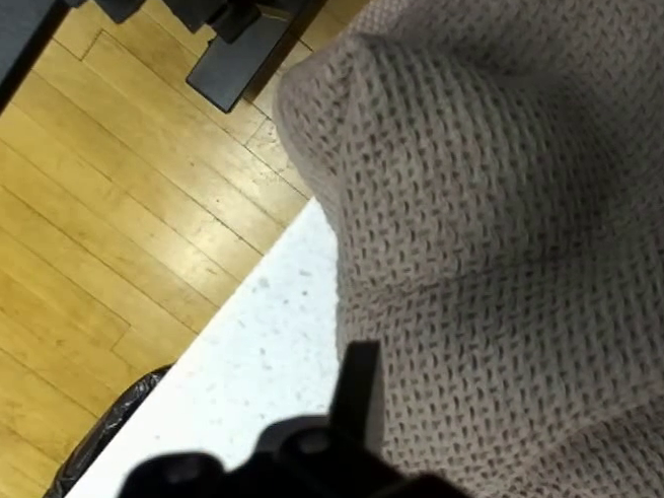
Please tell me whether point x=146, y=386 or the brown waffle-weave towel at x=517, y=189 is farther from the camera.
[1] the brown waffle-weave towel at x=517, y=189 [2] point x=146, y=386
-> 2
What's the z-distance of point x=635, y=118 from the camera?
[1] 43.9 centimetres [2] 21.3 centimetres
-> 2
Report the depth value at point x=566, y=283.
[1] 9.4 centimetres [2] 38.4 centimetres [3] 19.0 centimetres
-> 3
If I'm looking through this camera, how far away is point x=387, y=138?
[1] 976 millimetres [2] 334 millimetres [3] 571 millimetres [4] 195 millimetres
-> 4
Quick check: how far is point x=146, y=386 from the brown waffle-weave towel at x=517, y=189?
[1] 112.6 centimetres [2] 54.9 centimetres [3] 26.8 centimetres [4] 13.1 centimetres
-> 2
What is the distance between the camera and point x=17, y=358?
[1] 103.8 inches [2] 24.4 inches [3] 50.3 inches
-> 3
